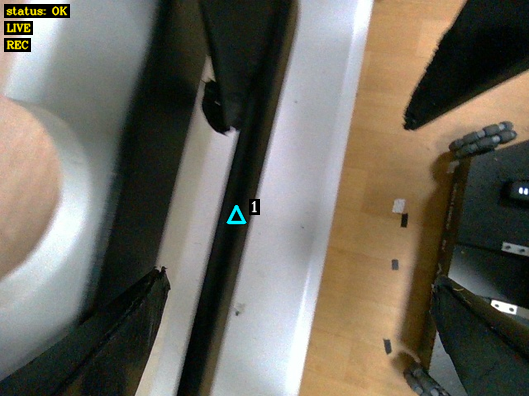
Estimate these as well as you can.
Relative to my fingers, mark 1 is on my left.
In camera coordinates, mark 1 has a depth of eight centimetres.
